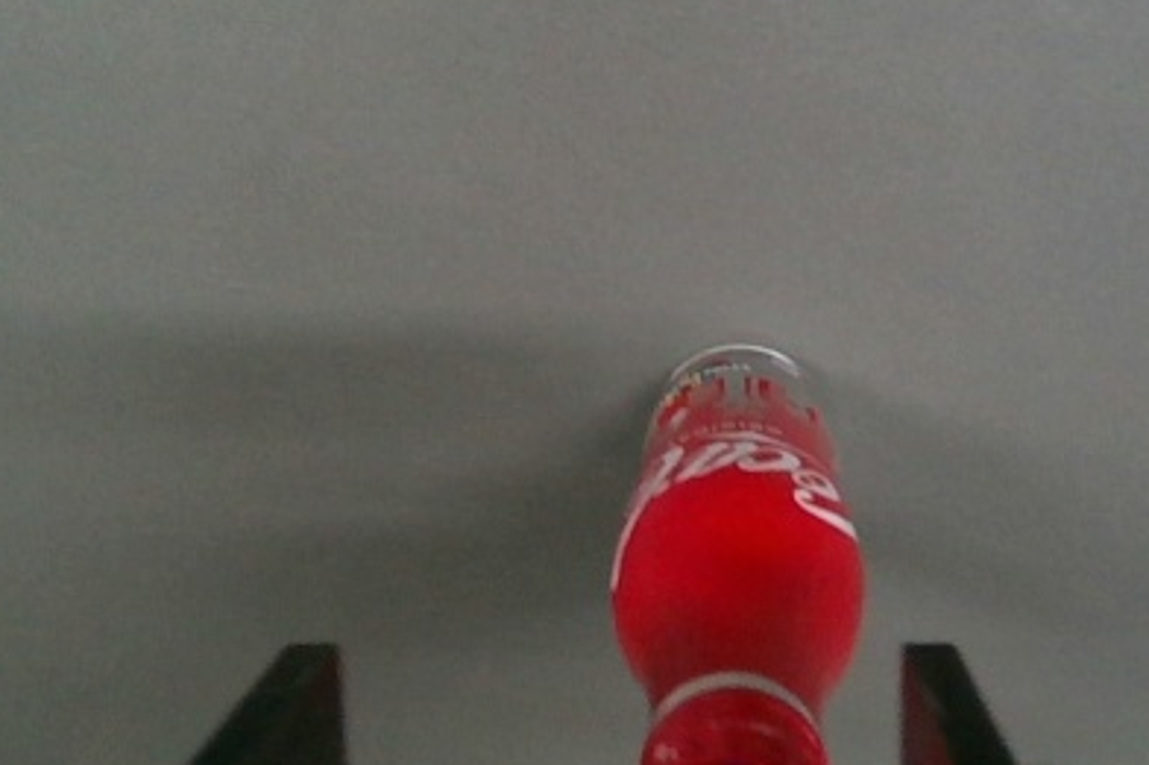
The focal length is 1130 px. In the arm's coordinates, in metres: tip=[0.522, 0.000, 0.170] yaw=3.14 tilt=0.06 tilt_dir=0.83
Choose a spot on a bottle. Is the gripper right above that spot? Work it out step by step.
Bottle: at (740, 552)
Going straight down, the gripper lands at: (648, 493)
Gap right in the image ≈ 0.018 m
Gap up in the image ≈ -0.002 m
Image right, in the arm's axes = (cos(yaw), sin(yaw)) = (cos(3.14), sin(3.14)) = (-1.000, 0.002)
Image up, in the arm's axes = (-sin(yaw), cos(yaw)) = (-0.002, -1.000)
Move = gap right × image right + gap up × image up = 0.018 × (-1.000, 0.002) + (-0.002) × (-0.002, -1.000) = (-0.018, 0.002) m
New position = tip + move = (0.522, 0.000) + (-0.018, 0.002) = (0.504, 0.002) m
Length of the move = √((-0.018)² + 0.002²) = 0.018 m
Lined up (within 0.02 m)? 0.018 < 0.02, so yes
